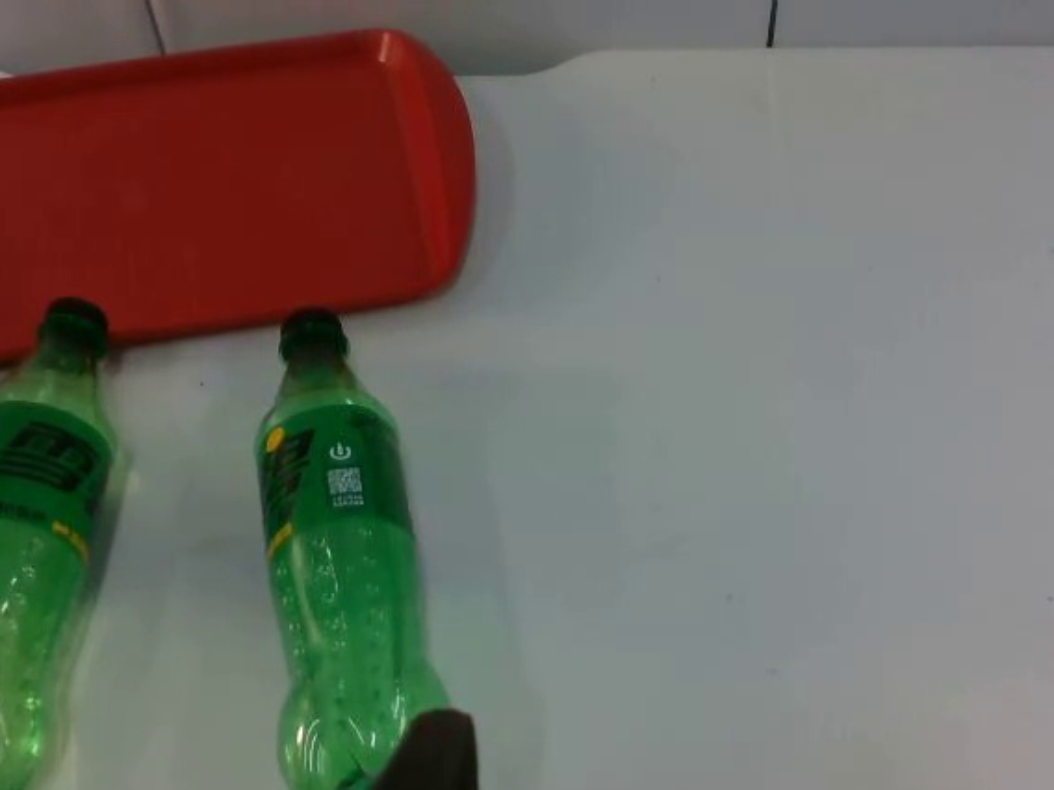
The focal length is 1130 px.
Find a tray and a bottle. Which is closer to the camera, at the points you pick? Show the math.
Tray: at (216, 190), depth ≈ 64.7 cm
Bottle: at (344, 570), depth ≈ 40.9 cm
Comparison: 40.9 < 64.7
Closer: bottle
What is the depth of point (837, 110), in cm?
67.3
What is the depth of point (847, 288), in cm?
57.5
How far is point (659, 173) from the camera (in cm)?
64.4
